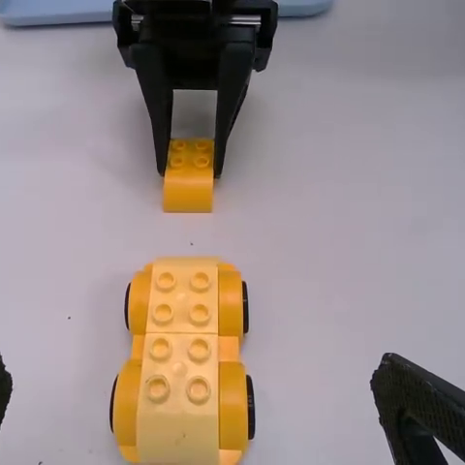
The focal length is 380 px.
Say whether the car @ 181,359 is less than 10 centimeters from the pincer tips.

Yes

